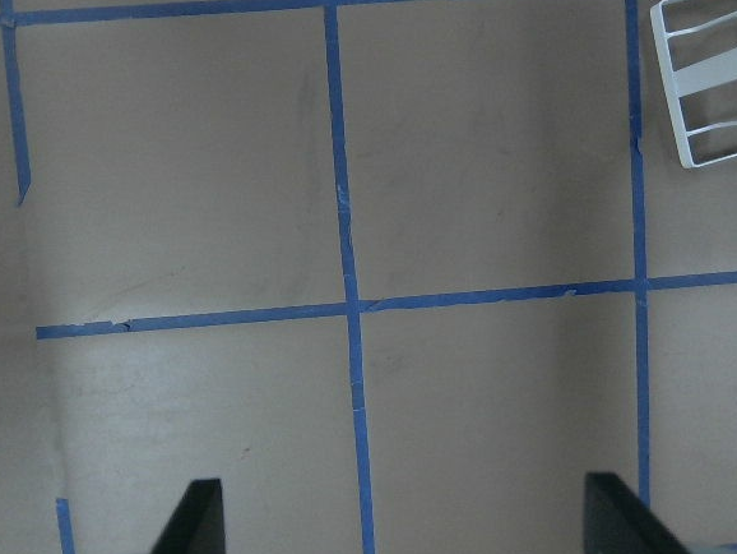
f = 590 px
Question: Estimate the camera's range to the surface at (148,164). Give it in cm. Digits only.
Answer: 45.6

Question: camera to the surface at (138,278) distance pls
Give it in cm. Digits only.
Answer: 46.4

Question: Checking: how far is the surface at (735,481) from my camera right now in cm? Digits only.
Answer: 51.8

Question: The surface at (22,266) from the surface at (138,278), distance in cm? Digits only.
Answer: 9.0

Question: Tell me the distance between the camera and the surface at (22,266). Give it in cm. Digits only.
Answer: 45.7

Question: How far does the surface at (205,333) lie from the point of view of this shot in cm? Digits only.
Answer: 47.3

